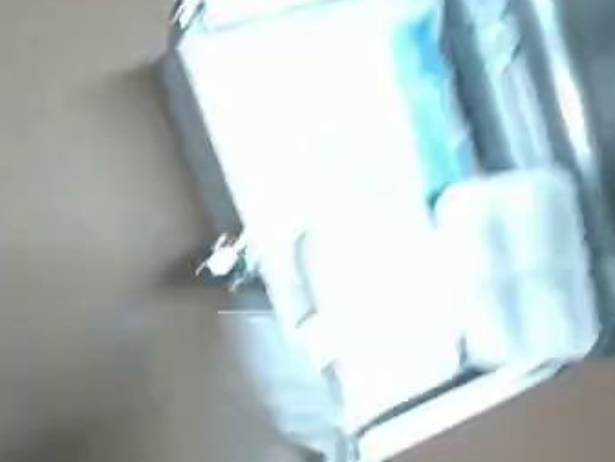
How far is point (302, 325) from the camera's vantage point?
366 mm

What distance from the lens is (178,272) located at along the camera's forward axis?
454 millimetres

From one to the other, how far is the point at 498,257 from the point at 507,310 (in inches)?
1.26

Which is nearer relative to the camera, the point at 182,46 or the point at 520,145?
the point at 182,46

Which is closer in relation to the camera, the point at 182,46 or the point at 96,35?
the point at 182,46

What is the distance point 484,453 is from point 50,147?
35.9 cm

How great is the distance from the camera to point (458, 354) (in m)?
0.409

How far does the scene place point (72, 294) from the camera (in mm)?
438

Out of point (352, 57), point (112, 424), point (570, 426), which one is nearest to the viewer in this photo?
point (352, 57)

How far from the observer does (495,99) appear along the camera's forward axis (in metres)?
0.401

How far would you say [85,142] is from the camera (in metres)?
0.444

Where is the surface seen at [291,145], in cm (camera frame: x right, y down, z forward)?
(-0.7, -4.4, 38.2)

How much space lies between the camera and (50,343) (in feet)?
1.422

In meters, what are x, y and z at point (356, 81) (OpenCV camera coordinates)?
(0.027, -0.079, 0.388)

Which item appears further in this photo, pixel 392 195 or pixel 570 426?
pixel 570 426

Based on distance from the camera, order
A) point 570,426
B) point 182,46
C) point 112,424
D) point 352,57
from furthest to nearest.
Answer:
1. point 570,426
2. point 112,424
3. point 352,57
4. point 182,46

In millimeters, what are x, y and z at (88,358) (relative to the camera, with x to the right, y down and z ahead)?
(-131, 78, 438)

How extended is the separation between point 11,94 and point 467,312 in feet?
0.958

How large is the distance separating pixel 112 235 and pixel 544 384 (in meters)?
0.330

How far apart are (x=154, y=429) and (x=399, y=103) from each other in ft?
0.818

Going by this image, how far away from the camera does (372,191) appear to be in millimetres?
394

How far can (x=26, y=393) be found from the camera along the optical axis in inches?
16.87

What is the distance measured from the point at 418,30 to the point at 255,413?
25.7 cm
